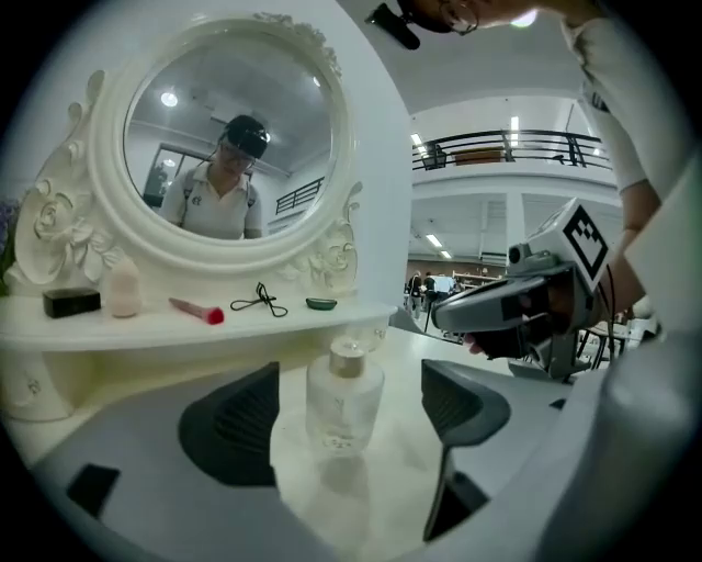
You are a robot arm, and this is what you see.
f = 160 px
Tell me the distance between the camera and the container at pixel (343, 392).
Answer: 107 millimeters
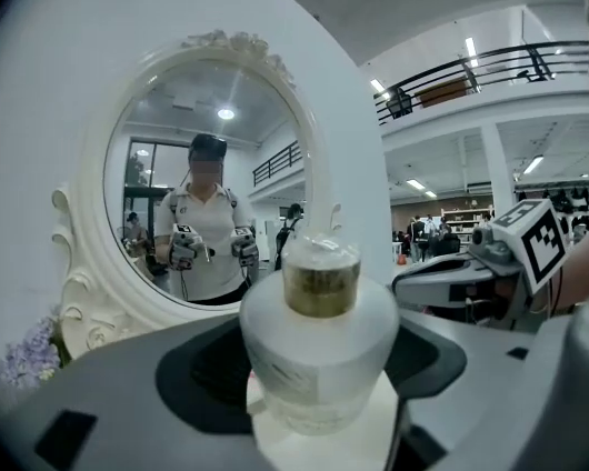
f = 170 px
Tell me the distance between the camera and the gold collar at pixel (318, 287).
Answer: 67 millimeters
